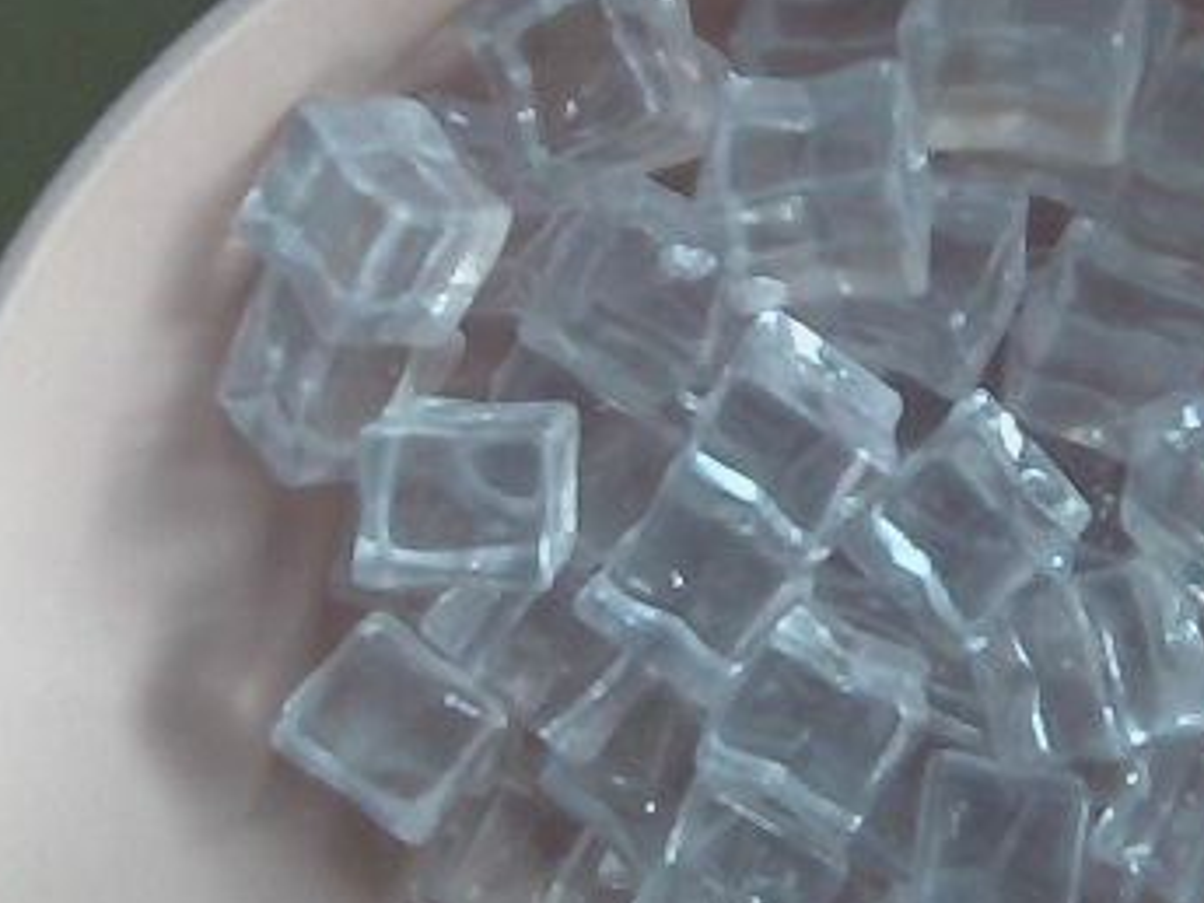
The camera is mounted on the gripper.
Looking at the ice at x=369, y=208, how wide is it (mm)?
29 mm
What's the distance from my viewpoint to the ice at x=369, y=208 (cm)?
19.3 cm
